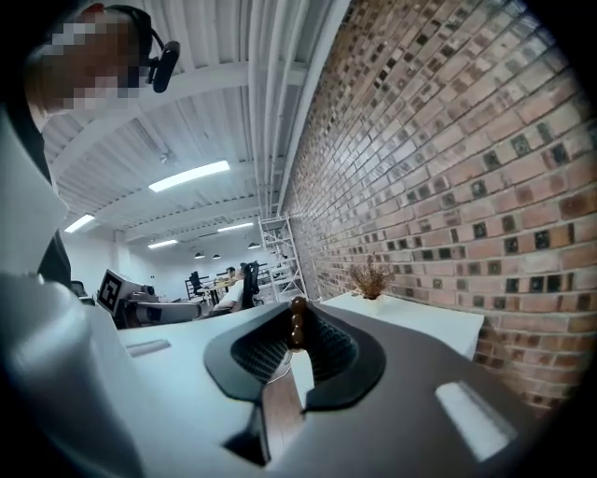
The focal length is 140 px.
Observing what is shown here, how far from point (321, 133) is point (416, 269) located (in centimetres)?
116.6

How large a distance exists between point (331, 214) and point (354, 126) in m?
0.688

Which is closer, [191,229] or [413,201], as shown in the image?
[413,201]

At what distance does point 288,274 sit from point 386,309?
298.5 cm

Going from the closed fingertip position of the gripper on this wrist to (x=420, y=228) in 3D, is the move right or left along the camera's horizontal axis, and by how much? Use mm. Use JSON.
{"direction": "right", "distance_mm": 499}

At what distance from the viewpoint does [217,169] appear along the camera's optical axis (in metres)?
1.588

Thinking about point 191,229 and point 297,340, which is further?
point 191,229

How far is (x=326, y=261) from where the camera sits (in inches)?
60.24

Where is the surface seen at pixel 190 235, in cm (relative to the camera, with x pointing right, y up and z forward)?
(-344.9, -2.0, 385.8)

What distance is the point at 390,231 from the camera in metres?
0.632

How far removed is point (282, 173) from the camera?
2.691 meters

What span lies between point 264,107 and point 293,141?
1.862 feet

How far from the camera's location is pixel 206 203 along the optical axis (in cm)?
341.5

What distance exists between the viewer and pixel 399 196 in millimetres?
537

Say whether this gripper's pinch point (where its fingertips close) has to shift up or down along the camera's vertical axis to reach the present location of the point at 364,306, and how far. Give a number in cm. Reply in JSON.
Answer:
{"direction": "down", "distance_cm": 33.5}

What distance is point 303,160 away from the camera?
4.953ft

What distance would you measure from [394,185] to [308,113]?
115.8 cm

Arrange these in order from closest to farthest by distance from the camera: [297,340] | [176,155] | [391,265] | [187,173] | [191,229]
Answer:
[297,340] → [391,265] → [187,173] → [176,155] → [191,229]

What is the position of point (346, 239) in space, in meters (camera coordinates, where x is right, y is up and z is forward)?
(0.361, -0.033, 1.042)

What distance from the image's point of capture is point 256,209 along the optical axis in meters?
4.121

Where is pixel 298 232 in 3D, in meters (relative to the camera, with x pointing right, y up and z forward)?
(-0.019, 0.039, 2.505)

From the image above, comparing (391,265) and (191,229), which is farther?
(191,229)

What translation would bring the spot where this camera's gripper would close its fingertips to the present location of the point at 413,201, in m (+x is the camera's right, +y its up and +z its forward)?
(0.474, 0.191, 0.369)

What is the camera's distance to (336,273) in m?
1.323

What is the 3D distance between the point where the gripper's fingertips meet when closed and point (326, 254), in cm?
139.0

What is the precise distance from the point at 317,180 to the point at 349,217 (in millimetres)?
556

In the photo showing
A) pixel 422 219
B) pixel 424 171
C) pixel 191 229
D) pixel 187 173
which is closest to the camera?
pixel 424 171
